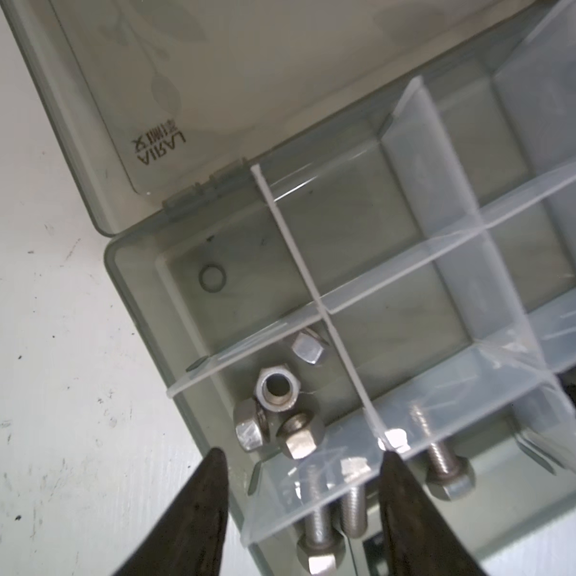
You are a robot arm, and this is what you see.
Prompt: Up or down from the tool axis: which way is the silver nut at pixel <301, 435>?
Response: Down.

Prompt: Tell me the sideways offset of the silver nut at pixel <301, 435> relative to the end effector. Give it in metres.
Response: Left 0.002m.

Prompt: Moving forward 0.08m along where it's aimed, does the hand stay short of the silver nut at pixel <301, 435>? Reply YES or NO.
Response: NO.

